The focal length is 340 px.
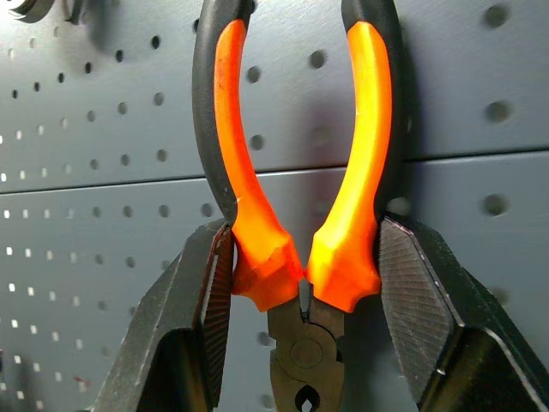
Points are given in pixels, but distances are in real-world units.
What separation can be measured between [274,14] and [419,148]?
0.071 meters

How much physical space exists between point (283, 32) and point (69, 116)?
0.424 ft

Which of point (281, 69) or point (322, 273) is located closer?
point (322, 273)

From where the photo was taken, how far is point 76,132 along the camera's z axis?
178 millimetres

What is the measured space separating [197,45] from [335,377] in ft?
0.314

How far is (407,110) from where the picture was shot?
0.090 meters

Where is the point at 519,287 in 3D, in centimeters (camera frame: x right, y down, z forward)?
(6.7, 2.2, 9.1)

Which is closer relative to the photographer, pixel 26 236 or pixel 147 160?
pixel 147 160

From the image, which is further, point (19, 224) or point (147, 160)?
point (19, 224)

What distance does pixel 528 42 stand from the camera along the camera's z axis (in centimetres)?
8.8

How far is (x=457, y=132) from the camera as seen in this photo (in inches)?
3.72

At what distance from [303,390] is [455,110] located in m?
0.091

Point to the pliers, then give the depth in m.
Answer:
(340, 244), 0.085 m

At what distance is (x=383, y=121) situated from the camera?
0.283ft

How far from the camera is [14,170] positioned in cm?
20.9

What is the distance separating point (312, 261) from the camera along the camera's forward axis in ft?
0.297

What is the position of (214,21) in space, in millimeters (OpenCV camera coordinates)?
(-14, -43, 80)

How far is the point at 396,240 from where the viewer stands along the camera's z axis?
0.271ft
